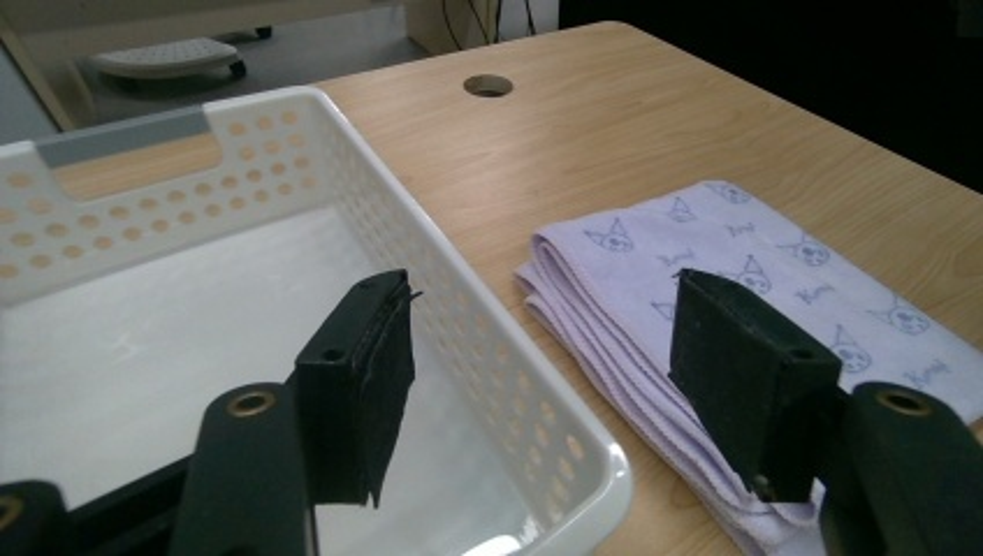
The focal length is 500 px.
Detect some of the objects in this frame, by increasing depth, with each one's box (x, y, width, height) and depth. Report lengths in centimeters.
- folded lavender towel: [517, 181, 466, 373]; 26.8 cm
- white plastic basket: [0, 88, 631, 468]; 27.5 cm

